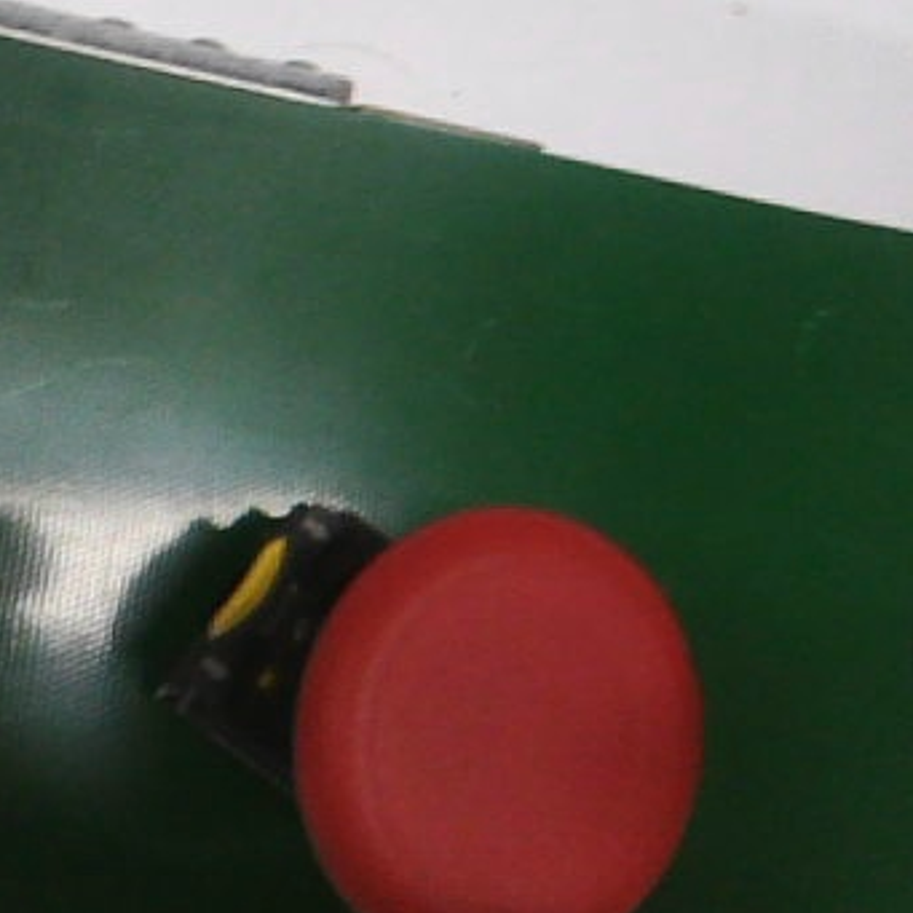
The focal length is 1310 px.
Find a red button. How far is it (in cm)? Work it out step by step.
Location: (496, 745)
Endpoints: (295, 740), (700, 740)
Span in the image = 700 - 295 = 405 px
Physical span ~ 3.9 cm
Depth = focal length * physical span / span in the image = 1310 * 3.9 / 405 = 12.6 cm
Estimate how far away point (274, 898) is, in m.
0.177
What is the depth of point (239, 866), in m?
0.176
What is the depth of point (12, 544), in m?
0.174
